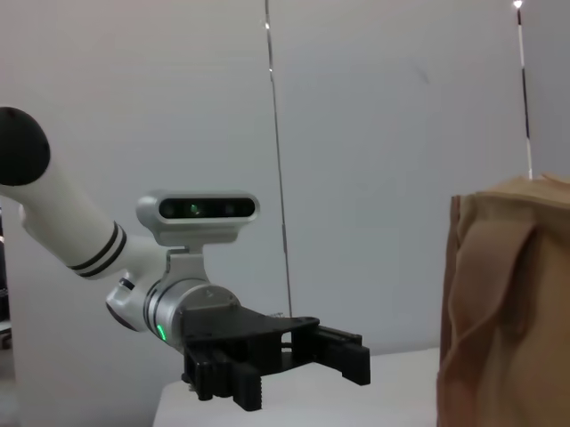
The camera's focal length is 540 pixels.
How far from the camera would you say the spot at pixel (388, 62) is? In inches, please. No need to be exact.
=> Depth: 32 in.
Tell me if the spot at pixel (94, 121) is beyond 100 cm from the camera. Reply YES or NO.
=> NO
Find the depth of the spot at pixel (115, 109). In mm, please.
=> Estimated at 755 mm.
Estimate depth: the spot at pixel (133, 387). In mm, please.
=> 766 mm or so.
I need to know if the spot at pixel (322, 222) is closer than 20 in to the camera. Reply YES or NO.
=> NO
